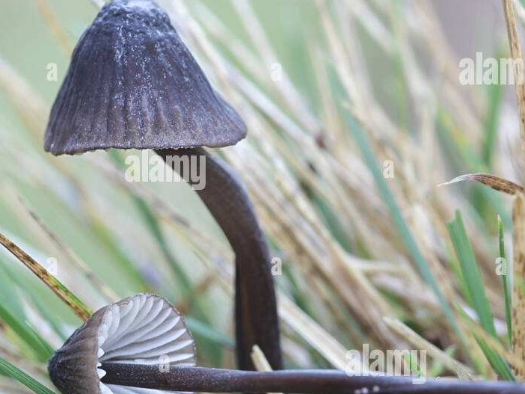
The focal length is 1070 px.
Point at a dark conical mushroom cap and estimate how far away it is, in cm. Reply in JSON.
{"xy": [137, 87], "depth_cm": 11.1}
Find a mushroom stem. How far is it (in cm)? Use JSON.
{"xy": [354, 385], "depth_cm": 10.2}
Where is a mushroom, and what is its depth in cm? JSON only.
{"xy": [168, 374], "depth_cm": 11.1}
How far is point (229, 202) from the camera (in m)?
0.120
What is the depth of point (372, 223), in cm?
15.5
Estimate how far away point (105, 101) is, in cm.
11.1
